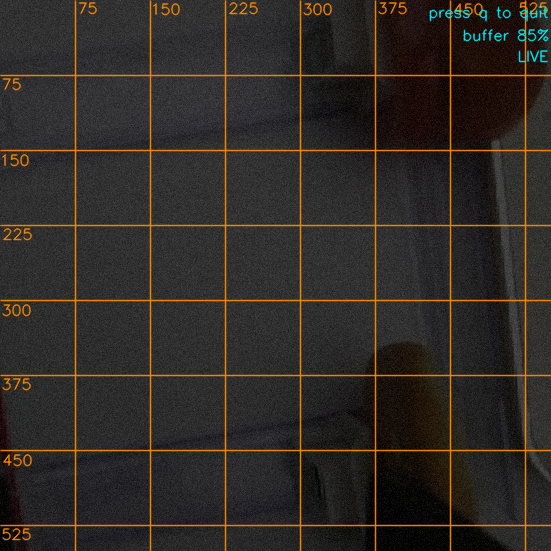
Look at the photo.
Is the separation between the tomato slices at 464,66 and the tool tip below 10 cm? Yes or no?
No
